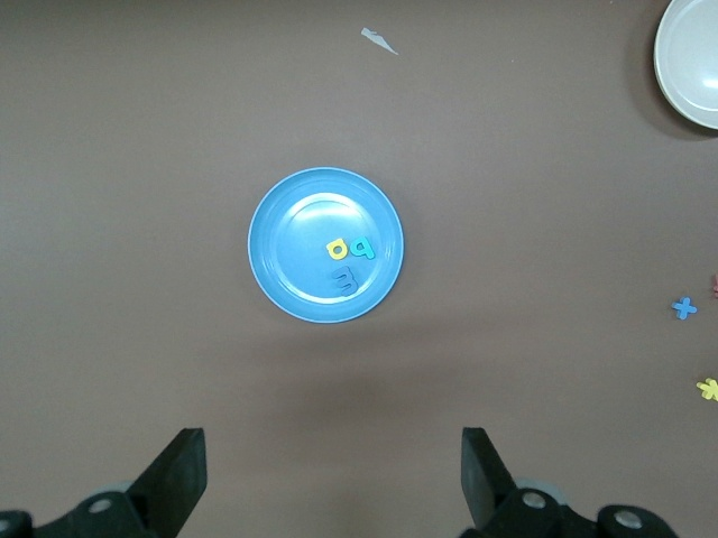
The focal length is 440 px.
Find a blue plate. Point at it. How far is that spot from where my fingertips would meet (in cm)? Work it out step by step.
Where the fingertips would meet: at (335, 438), depth: about 16.4 cm
Blue plate: at (282, 251), depth: about 56.7 cm
Forward = object depth - fingertip depth = 56.7 - 16.4 = 40.3 cm
Right of the fingertips: about -9.4 cm
Down from the fingertips: about -9.1 cm
Straight-line distance = sqrt(forward^2 + right^2 + down^2) = sqrt(40.3^2 + (-9.4)^2 + (-9.1)^2) = 42.4 cm
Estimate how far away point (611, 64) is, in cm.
55.1
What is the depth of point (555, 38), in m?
0.548
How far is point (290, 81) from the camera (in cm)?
55.7
